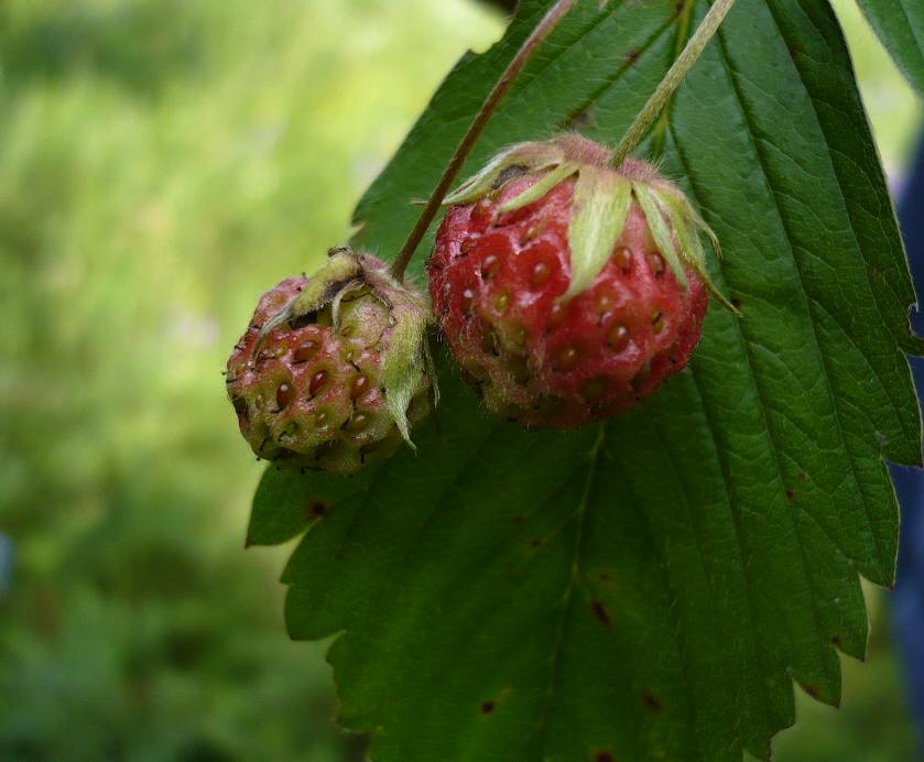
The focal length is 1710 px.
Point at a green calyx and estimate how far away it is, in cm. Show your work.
Position in the image: (599, 205)
Opposite edges: (491, 161), (720, 253)
Span in the image = √((720 − 491)² + (253 − 161)²) = 247 px
True span ≈ 1.2 cm
Depth = focal length × true span / span in the image = 1710 × 1.2 / 247 = 8.3 cm
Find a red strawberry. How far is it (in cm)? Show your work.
Position in the image: (567, 283)
Opposite edges: (552, 142), (585, 422)
Span in the image = √((585 − 552)² + (422 − 142)²) = 282 px
True span ≈ 1.4 cm
Depth = focal length × true span / span in the image = 1710 × 1.4 / 282 = 8.5 cm
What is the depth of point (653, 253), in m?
0.085
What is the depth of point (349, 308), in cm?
9.1
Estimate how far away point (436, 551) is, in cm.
10.3
